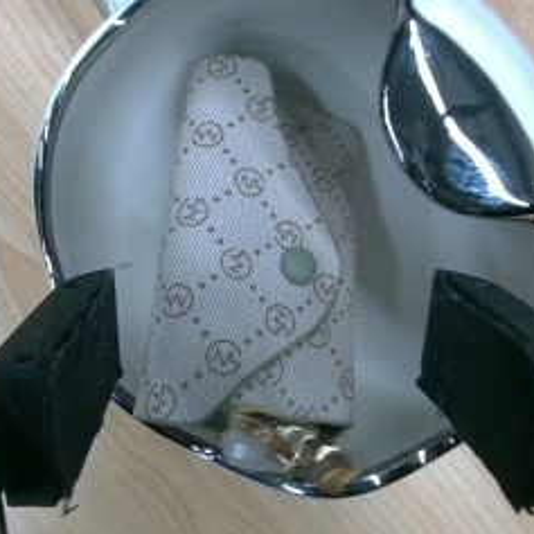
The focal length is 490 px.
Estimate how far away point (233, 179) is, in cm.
13.0
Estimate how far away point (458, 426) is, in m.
0.087
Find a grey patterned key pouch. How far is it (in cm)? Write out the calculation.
Location: (253, 307)
Endpoints: (244, 403), (250, 58)
Apparent span = sqrt((250 - 244)^2 + (403 - 58)^2) = 345 px
Real span ≈ 9.5 cm
Depth = focal length * real span / apparent span = 490 * 9.5 / 345 = 13.5 cm
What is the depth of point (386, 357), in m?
0.139
